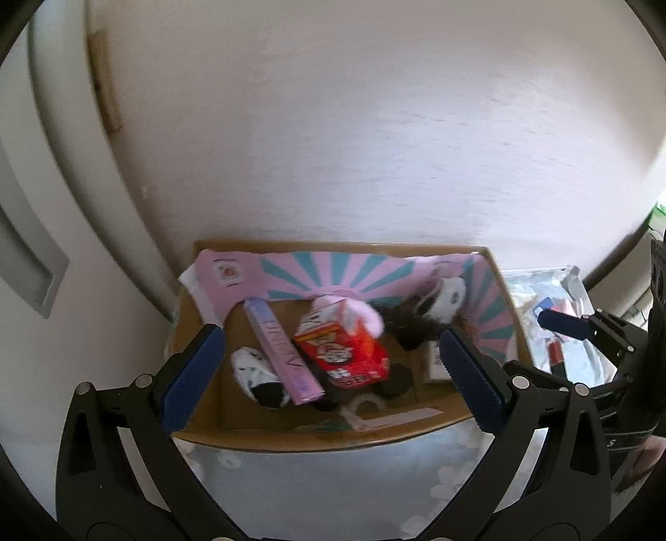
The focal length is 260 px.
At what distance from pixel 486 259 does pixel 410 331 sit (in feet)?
0.443

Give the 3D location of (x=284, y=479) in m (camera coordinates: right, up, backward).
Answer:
(-0.057, -0.252, -0.225)

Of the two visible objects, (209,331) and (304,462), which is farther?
(304,462)

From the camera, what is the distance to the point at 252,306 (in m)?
0.288

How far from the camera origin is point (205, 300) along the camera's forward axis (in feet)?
0.816

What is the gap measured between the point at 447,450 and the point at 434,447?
0.023 meters

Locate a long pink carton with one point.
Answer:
(283, 354)

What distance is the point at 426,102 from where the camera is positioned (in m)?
0.156

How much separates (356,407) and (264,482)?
0.153 metres

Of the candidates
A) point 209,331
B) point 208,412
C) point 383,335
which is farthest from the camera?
point 383,335

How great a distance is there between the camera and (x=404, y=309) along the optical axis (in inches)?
12.45

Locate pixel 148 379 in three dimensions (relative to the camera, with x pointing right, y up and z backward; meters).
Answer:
(-0.060, -0.037, -0.062)

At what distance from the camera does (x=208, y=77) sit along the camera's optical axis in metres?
0.128

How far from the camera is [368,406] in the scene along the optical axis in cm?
27.1

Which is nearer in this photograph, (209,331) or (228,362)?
(209,331)

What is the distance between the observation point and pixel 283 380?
24.2cm

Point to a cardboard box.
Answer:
[291,437]

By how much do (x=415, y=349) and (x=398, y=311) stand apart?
56mm

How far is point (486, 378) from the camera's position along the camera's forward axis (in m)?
0.070
